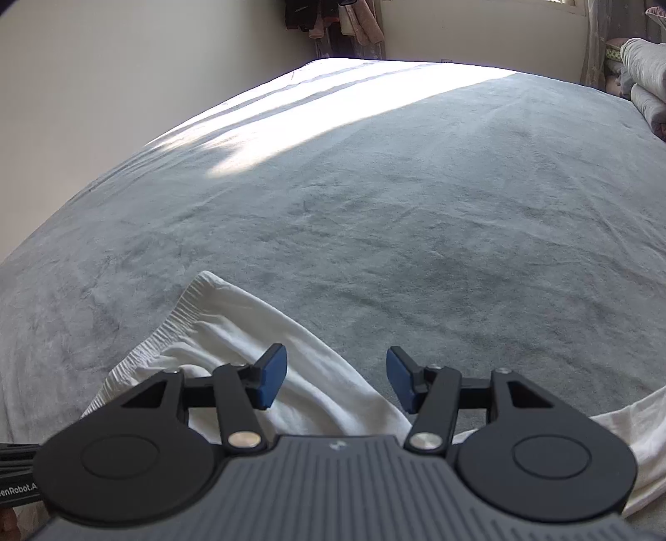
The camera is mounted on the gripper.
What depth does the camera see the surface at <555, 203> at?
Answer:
Approximately 26.7 centimetres.
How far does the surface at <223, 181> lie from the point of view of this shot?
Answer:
About 42.7 centimetres.
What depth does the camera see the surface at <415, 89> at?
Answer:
The camera is 67.1 centimetres from the surface at <415, 89>.
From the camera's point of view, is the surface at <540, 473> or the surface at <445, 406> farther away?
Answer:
The surface at <445, 406> sits farther back.
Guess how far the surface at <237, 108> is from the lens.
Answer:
Depth: 83.8 centimetres.
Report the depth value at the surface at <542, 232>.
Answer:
Its depth is about 24.1 centimetres.
